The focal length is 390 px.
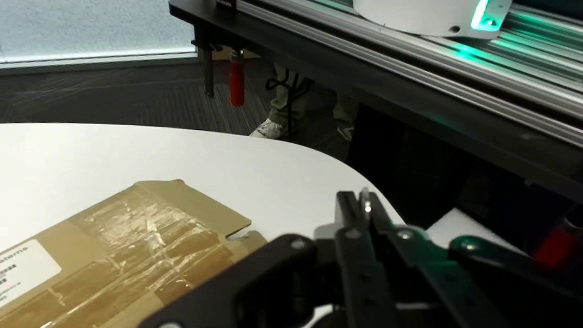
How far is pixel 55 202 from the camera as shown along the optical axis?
0.367 m

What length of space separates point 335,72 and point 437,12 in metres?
0.117

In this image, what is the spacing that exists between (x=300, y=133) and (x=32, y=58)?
176.9cm

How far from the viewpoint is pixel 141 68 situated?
248.1cm

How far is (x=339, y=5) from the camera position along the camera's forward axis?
18.65 inches

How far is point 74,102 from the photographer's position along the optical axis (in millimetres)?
2109

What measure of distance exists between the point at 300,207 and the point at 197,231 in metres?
0.146

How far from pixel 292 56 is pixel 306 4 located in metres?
0.074

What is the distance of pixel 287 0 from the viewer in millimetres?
481

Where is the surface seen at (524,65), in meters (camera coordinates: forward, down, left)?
(0.375, -0.092, -0.219)

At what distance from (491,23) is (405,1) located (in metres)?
0.102

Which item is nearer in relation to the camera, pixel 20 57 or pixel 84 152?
pixel 84 152

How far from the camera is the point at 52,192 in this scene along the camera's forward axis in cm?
37.7

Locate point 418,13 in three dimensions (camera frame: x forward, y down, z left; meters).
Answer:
(0.407, -0.154, -0.130)

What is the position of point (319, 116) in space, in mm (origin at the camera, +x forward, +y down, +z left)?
(2113, -253, -151)

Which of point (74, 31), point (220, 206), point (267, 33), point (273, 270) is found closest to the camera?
point (273, 270)

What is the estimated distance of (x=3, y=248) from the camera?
32.2 cm

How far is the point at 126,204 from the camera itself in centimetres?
29.5

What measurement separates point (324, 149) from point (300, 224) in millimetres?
1528

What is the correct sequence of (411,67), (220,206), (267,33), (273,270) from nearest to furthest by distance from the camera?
1. (273,270)
2. (220,206)
3. (411,67)
4. (267,33)

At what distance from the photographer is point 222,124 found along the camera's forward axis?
6.653 ft

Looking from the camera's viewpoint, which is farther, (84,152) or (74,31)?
(74,31)

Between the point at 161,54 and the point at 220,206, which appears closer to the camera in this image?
the point at 220,206
